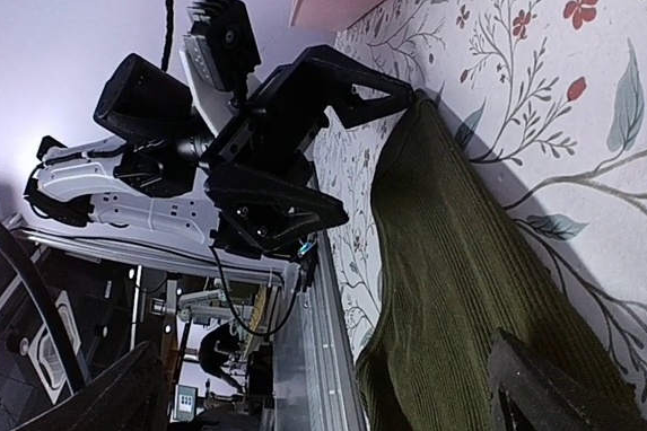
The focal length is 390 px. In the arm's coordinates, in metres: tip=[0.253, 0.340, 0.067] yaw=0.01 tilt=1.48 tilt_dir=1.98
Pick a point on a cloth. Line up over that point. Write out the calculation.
Cloth: at (464, 278)
Spot straight below the gripper: (532, 352)
Offset right in the image ≈ -0.023 m
Offset up in the image ≈ 0.040 m
Image right, in the arm's axes = (cos(yaw), sin(yaw)) = (cos(0.01), sin(0.01)) = (1.000, 0.010)
Image up, in the arm's axes = (-sin(yaw), cos(yaw)) = (-0.010, 1.000)
Move = offset right × image right + offset up × image up = -0.023 × (1.000, 0.010) + 0.040 × (-0.010, 1.000) = (-0.023, 0.040) m
New position = tip + move = (0.253, 0.340) + (-0.023, 0.040) = (0.230, 0.380) m
Distance to move = √((-0.023)² + 0.040²) = 0.046 m
Lined up already (within 0.02 m)? 0.046 ≥ 0.02, so no
